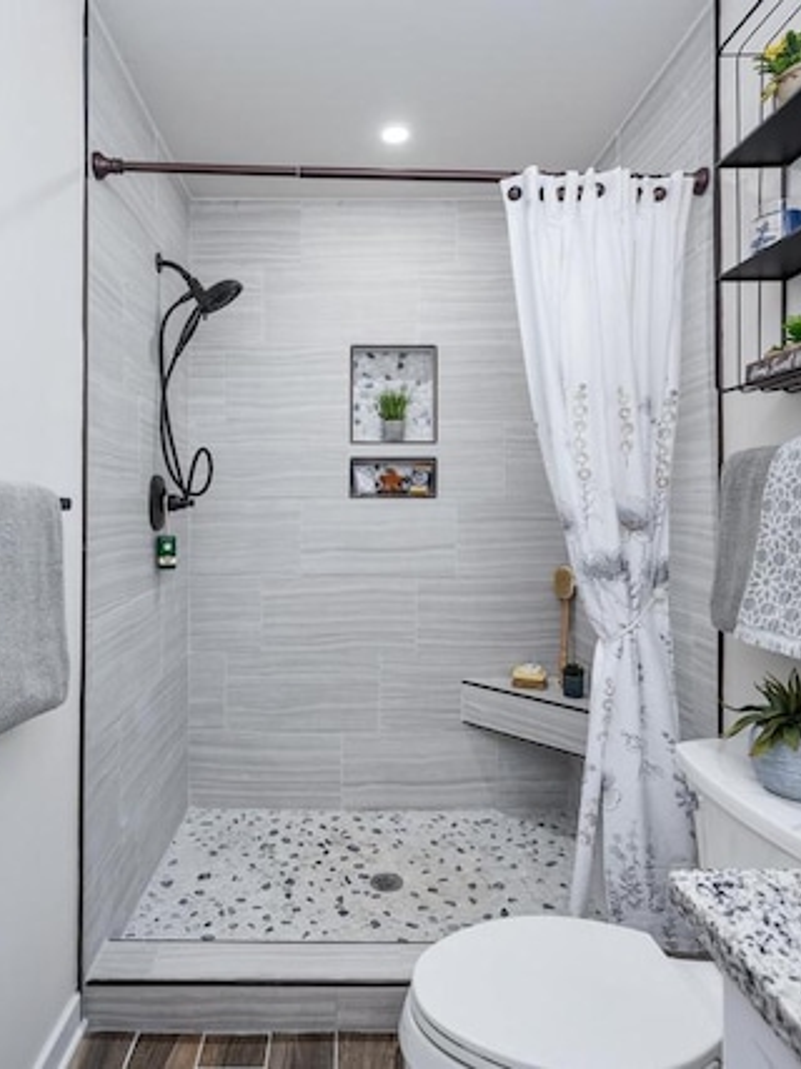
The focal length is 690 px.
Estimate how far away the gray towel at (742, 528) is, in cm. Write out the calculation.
Edge pixels: (760, 446), (719, 630)
Actual size ≈ 37.3 cm
Apparent size = sqrt((760 - 719)^2 + (630 - 446)^2) = 189 px
Distance from the camera = focal length * actual size / apparent size = 690 * 37.3 / 189 = 136.2 cm
